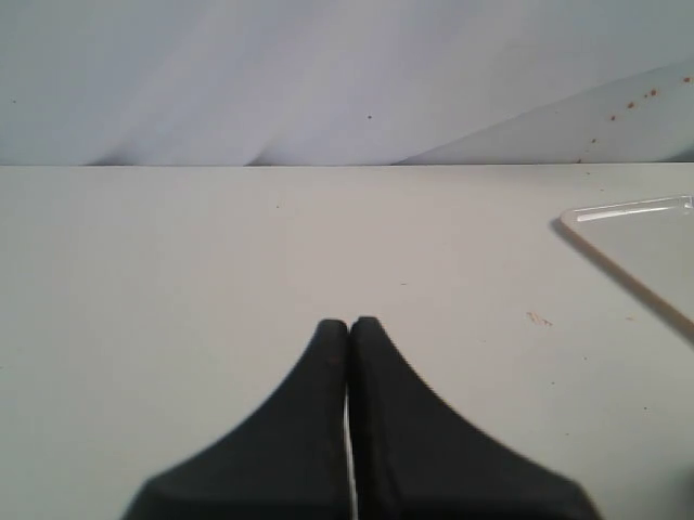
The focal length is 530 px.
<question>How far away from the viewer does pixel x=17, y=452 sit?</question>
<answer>317 millimeters</answer>
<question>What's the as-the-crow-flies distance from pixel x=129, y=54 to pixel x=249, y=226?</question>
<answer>256 millimeters</answer>
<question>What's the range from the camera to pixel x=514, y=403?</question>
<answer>352 millimeters</answer>
